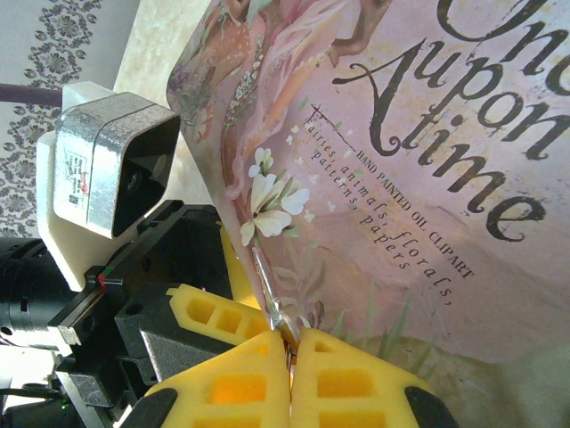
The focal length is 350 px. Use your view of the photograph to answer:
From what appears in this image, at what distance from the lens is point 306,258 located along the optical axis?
107mm

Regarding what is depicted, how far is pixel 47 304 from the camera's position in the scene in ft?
0.506

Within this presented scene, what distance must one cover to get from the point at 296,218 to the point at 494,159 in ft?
0.189

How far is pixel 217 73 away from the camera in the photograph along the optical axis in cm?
16.5

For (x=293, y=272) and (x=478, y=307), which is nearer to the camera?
(x=478, y=307)

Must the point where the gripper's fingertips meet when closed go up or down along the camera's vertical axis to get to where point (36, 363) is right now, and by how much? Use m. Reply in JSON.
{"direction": "down", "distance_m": 0.206}

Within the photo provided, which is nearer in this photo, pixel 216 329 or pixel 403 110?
pixel 403 110

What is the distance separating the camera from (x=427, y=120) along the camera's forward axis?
88 millimetres

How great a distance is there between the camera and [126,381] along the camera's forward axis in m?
0.138

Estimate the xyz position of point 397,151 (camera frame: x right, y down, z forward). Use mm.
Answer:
(30, -18, 93)

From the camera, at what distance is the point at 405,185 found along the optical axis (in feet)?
0.293

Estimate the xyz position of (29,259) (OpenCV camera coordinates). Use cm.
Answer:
(-12.4, 2.0, 16.9)

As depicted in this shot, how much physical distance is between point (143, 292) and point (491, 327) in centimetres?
11.6

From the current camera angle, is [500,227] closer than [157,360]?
Yes

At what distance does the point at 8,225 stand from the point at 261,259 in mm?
646

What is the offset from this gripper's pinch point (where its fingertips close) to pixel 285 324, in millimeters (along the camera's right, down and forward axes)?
(-1, -3, 12)

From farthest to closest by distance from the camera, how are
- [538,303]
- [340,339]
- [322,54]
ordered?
[322,54] > [340,339] > [538,303]

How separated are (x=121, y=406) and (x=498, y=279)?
0.482 ft

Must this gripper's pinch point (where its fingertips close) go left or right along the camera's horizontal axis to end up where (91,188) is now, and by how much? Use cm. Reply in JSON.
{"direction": "left", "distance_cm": 6.4}

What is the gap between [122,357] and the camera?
0.437 ft

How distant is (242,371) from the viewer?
7.1 centimetres

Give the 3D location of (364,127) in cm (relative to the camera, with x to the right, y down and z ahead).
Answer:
(2.3, -2.6, 10.1)

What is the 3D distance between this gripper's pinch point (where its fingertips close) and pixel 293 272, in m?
0.024

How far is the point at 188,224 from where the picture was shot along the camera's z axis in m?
0.179

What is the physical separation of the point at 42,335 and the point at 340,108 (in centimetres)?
16.2

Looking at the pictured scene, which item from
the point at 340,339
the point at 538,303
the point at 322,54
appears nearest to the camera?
the point at 538,303

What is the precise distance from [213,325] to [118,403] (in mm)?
54
